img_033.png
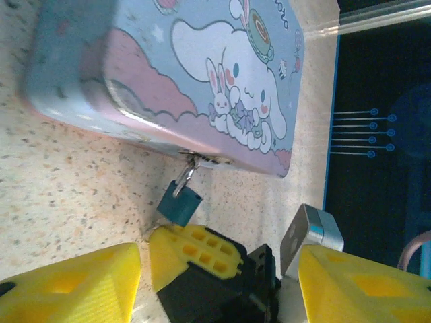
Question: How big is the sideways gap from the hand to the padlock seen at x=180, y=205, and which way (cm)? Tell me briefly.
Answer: 2.6 centimetres left, more or less.

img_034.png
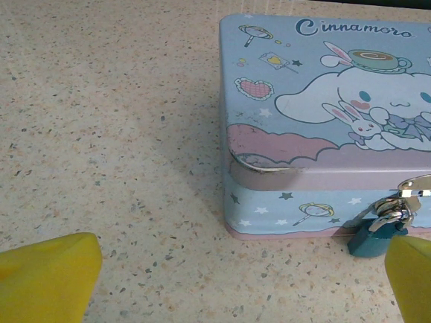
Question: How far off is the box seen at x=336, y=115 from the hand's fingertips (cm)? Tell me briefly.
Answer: 7.9 centimetres, roughly.

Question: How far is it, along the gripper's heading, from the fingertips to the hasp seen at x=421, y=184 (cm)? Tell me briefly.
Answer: 4.0 centimetres more.

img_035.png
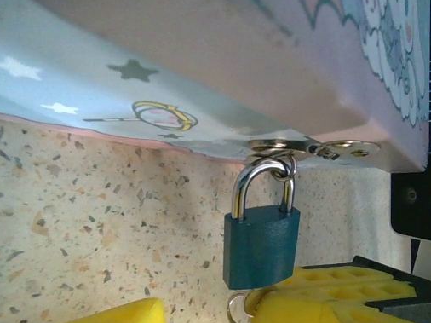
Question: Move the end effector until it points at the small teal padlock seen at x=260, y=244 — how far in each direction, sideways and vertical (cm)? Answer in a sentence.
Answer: Slide 0.5 centimetres right and 1.3 centimetres up.

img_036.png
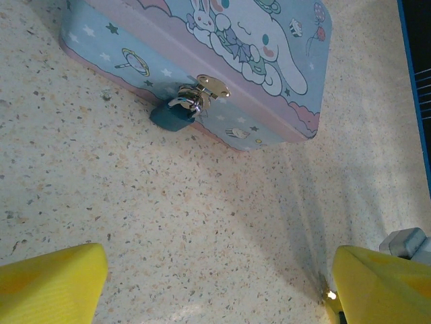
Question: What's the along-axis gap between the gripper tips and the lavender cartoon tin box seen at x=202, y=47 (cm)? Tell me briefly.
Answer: 8.2 centimetres.

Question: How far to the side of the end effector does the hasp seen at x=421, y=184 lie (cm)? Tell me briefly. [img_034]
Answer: Best guess: 8.0 centimetres right.

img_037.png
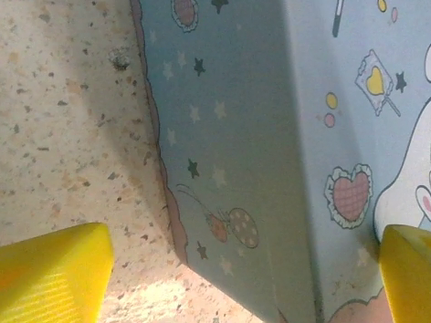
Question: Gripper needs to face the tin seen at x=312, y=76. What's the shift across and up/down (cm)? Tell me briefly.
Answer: 1.4 centimetres right and 4.5 centimetres up, roughly.

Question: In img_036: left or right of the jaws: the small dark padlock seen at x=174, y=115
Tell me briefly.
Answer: Left, as far as I can tell.

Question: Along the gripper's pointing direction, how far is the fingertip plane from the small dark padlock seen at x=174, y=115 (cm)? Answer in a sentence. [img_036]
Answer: I'd say 10.5 centimetres.

